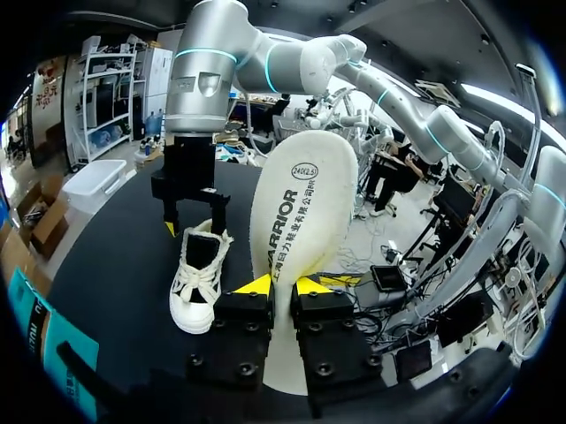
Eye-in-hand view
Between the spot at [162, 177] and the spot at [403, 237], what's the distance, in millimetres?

about 2553 mm

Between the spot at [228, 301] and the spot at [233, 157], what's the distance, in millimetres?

about 1270 mm

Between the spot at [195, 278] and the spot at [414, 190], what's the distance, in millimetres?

about 4731 mm

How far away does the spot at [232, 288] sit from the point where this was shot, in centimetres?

about 34.5 cm

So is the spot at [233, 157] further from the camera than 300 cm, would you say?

no

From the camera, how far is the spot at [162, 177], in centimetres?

about 21.2 cm

